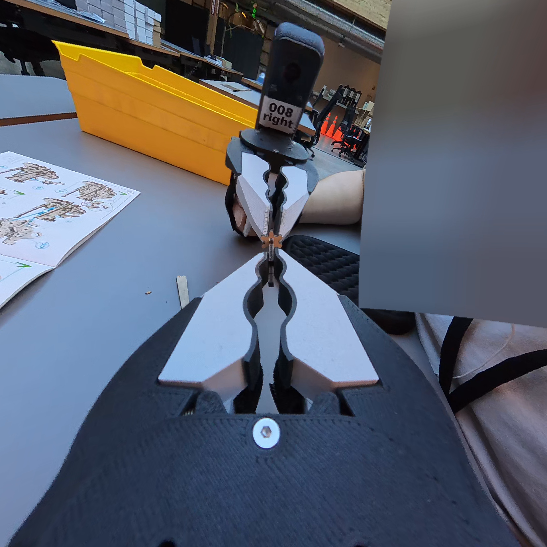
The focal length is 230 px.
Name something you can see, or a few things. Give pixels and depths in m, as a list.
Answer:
- grey counter (89, 310): 0.165 m
- pale flat stick (182, 291): 0.204 m
- open instruction booklet (53, 207): 0.224 m
- yellow bin (153, 115): 0.338 m

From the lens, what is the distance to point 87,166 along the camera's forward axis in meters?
0.299

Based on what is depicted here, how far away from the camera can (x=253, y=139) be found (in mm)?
228

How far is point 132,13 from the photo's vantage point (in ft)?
6.944

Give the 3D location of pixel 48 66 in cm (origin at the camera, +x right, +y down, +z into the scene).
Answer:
(-255.6, -235.5, 261.1)

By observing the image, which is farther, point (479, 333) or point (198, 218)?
point (198, 218)

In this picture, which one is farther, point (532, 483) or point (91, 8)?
point (91, 8)

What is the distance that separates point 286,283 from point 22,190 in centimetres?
29.8

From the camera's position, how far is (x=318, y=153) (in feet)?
15.552

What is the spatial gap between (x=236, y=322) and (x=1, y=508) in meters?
0.127

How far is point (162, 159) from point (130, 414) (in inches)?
16.68

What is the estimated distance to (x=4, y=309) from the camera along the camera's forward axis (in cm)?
14.7

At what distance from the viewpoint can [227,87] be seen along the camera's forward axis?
1559mm

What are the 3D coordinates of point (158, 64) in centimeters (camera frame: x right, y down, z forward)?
(-151.0, -275.6, 302.3)

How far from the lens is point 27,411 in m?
0.118

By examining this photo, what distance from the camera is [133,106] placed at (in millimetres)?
332

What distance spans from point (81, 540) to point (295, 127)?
29.5cm

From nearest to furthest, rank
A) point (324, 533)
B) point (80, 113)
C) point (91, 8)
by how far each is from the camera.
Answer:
point (324, 533) < point (80, 113) < point (91, 8)
